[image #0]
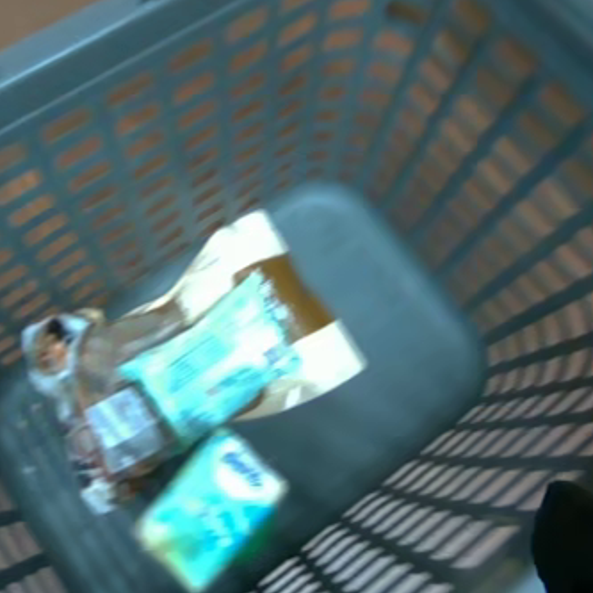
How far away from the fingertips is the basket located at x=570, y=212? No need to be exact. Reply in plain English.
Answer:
Distance from the claw tips to the basket located at x=570, y=212 is estimated at 0.30 metres.
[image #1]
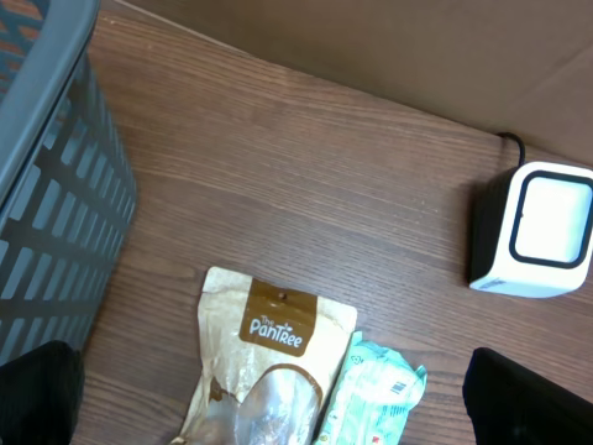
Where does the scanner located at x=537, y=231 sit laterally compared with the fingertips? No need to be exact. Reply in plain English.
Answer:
The lateral move that lines the hand up with the scanner located at x=537, y=231 is 0.24 metres to the right.
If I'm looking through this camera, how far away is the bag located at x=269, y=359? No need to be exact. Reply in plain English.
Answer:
The scene depth at the bag located at x=269, y=359 is 0.36 metres.
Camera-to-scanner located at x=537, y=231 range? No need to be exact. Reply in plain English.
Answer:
The scanner located at x=537, y=231 sits 0.36 metres from the camera.
